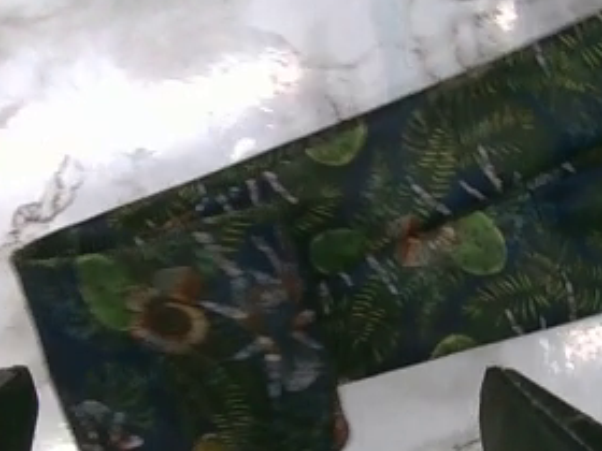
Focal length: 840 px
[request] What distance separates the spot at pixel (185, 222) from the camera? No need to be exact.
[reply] approximately 9 in
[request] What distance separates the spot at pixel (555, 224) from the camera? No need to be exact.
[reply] approximately 9 in
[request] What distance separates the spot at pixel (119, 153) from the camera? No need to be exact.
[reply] approximately 10 in
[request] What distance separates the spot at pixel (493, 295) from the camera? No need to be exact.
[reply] approximately 9 in
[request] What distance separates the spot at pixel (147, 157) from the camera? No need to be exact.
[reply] approximately 10 in
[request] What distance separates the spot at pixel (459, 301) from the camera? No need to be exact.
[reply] approximately 9 in
